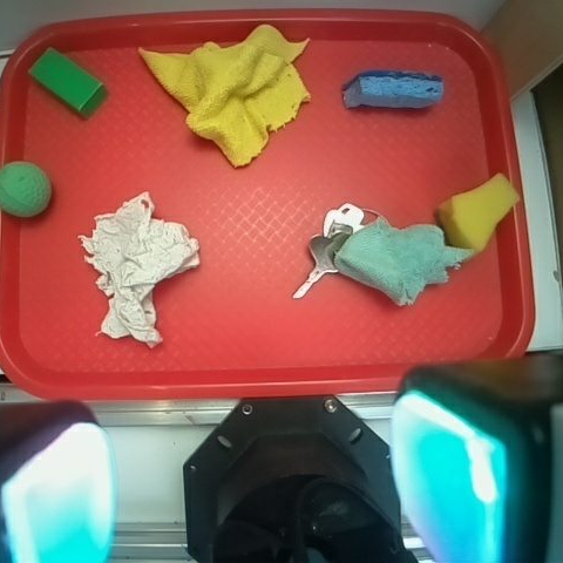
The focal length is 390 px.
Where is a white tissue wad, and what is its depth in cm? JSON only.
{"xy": [135, 264], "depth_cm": 26.9}
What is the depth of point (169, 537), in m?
0.29
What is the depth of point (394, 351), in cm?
29.4
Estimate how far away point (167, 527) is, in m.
0.29
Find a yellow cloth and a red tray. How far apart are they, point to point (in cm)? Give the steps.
Yellow cloth: at (235, 86), depth ≈ 27.6 cm
Red tray: at (253, 359), depth ≈ 29.3 cm
Gap across the image ≈ 20.1 cm
Depth gap = 29.3 - 27.6 = 1.7 cm
Straight-line distance = √(gap across the image² + depth gap²) = √(20.1² + 1.7²) = 20.2 cm
